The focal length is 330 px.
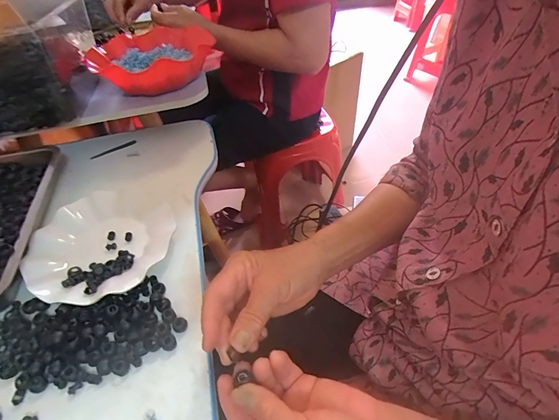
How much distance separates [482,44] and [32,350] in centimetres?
49.3

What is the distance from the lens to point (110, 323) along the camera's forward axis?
0.354 metres

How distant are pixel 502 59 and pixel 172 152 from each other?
48.3 centimetres

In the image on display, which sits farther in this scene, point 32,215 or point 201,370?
point 32,215

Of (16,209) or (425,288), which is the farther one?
(16,209)

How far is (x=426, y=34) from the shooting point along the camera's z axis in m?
2.093

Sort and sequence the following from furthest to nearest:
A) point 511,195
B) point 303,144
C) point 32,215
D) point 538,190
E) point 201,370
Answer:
point 303,144
point 32,215
point 201,370
point 511,195
point 538,190

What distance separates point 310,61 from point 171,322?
0.558 metres

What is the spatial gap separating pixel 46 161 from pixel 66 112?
0.298ft

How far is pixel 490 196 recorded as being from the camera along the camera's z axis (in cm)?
25.6

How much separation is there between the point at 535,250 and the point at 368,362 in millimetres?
227

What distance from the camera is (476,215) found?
0.281m

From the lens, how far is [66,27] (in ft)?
2.395

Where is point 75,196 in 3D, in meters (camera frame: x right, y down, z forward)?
(-0.295, -0.020, 0.473)

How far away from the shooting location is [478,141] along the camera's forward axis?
25.7 centimetres

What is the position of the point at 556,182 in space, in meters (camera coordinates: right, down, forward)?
(0.154, -0.015, 0.182)

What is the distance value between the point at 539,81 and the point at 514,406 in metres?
0.256

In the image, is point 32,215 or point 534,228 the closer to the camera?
point 534,228

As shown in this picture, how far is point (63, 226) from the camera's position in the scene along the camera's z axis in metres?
0.447

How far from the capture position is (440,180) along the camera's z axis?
30.3 cm

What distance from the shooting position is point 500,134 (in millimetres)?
238

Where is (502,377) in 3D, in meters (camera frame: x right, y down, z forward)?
(0.172, 0.128, 0.251)

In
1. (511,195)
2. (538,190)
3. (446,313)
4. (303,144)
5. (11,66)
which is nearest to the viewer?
(538,190)
